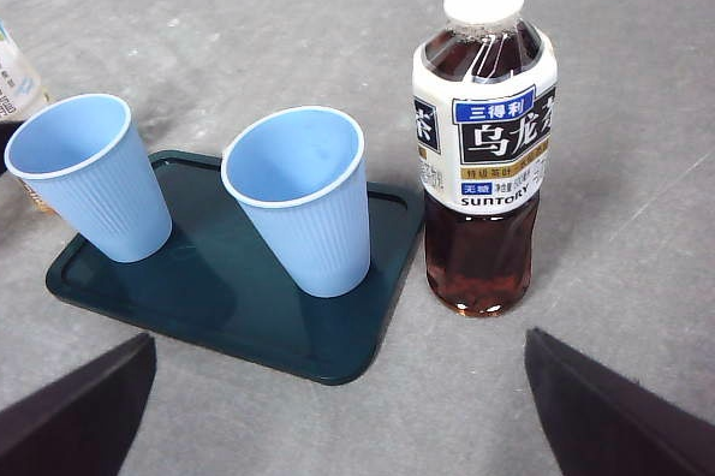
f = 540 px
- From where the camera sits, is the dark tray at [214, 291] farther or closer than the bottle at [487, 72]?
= farther
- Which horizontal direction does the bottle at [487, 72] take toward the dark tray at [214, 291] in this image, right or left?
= left
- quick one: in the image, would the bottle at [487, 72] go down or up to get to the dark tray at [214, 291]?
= down
